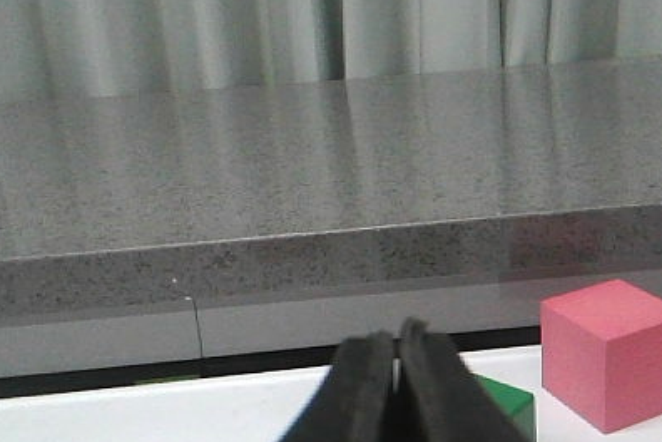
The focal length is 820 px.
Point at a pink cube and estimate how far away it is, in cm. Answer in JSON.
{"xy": [614, 340], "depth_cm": 44.7}
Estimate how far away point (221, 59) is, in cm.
112.2
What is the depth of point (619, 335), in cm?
45.0
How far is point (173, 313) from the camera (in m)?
0.548
